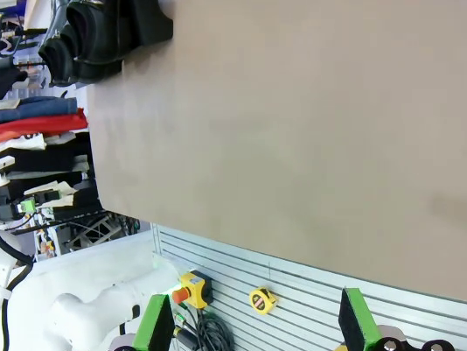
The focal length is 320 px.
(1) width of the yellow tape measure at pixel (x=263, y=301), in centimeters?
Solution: About 6.0 cm.
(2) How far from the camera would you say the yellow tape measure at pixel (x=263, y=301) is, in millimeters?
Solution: About 685 mm.
